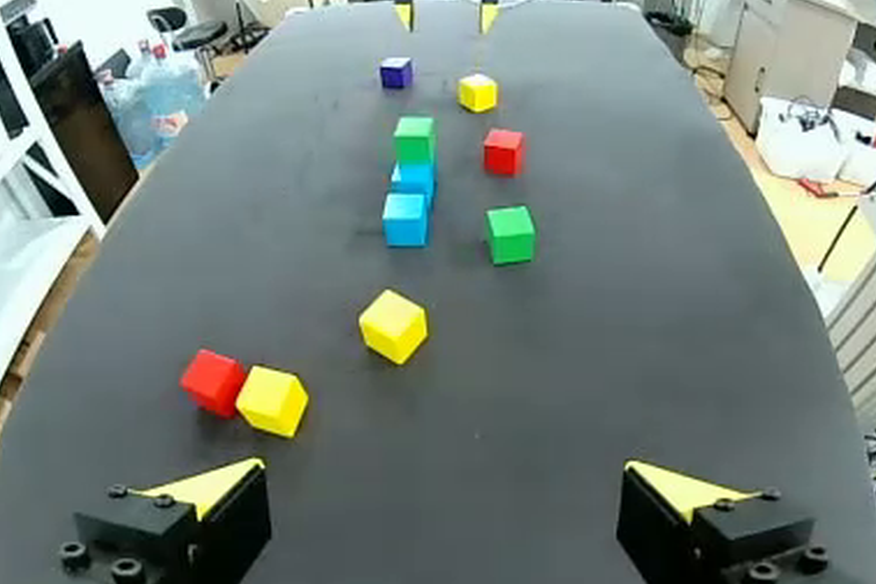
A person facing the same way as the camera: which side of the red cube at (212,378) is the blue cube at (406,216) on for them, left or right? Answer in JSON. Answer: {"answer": "right"}
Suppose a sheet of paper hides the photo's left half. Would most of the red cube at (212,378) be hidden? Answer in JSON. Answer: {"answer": "yes"}
